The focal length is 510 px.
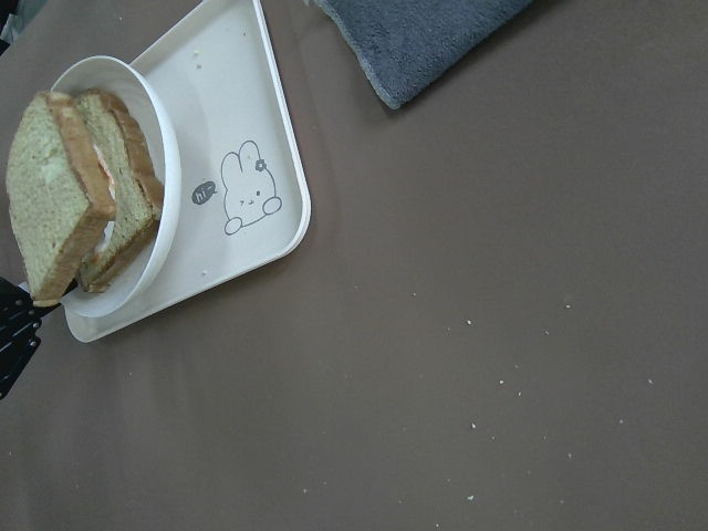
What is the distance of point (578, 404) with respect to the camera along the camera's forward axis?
259mm

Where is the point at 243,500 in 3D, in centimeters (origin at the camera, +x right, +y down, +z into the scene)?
(-8.3, 17.6, 38.0)

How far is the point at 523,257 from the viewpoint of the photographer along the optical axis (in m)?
0.28

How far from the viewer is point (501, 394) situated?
280 millimetres

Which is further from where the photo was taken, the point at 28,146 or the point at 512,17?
the point at 28,146

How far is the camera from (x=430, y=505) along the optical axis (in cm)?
30.0

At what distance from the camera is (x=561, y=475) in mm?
262

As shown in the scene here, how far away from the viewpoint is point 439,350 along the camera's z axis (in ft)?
0.99

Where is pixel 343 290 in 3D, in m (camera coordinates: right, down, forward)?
(-0.008, 0.018, 0.339)

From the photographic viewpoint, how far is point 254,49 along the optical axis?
1.271 ft

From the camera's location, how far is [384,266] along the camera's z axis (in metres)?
0.32

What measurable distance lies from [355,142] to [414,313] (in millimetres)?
119

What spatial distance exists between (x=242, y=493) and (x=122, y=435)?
6.02 inches

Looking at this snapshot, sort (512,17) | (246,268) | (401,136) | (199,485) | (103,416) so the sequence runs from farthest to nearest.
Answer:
(103,416), (199,485), (246,268), (401,136), (512,17)

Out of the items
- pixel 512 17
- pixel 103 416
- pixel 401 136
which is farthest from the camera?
pixel 103 416

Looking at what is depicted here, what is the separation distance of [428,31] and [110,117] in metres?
0.24

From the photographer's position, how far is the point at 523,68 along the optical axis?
281 mm

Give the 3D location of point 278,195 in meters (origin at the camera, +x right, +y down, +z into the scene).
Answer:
(-0.056, -0.050, 0.369)

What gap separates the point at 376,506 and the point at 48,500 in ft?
1.32

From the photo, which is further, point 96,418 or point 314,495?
point 96,418

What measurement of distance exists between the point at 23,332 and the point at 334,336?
240 millimetres

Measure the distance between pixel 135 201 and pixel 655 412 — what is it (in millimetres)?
342
